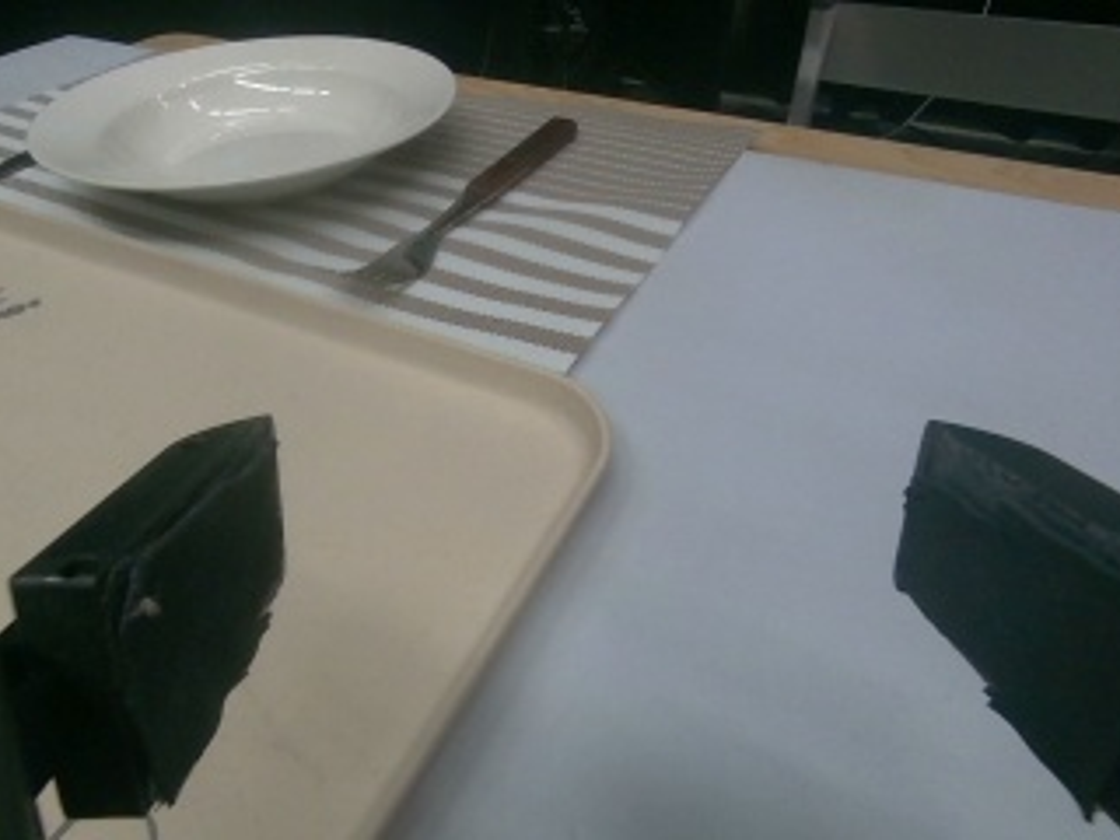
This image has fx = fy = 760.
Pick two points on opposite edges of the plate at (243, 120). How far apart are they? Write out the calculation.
Actual size ~ 20.4 cm
Opposite edges: (28, 137), (451, 104)
Size in pixels = sqrt((451 - 28)**2 + (137 - 104)**2) = 424 px
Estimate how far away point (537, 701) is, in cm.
17.9
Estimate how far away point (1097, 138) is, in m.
1.703
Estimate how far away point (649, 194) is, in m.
0.370
